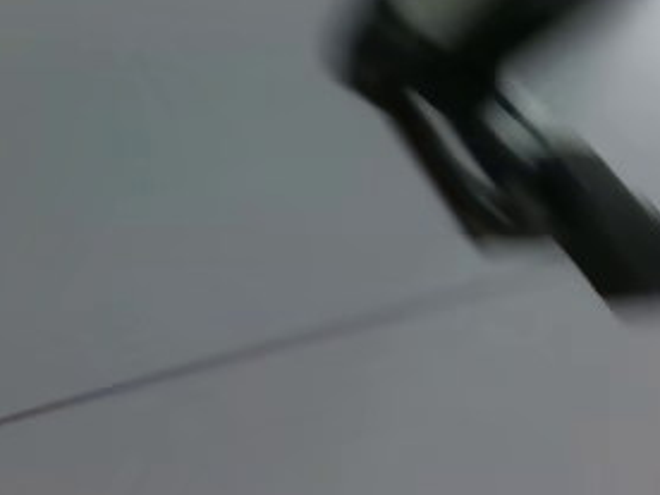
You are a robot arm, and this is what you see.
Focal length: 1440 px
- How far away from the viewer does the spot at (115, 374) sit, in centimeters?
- About 69.8 cm.
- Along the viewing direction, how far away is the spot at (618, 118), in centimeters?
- About 93.9 cm.
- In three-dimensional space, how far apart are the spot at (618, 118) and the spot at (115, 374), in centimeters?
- About 40.3 cm.
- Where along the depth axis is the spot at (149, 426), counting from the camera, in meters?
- About 0.682 m.
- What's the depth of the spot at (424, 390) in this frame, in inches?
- About 29.0 in.
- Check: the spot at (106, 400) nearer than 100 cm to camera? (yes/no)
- Yes.
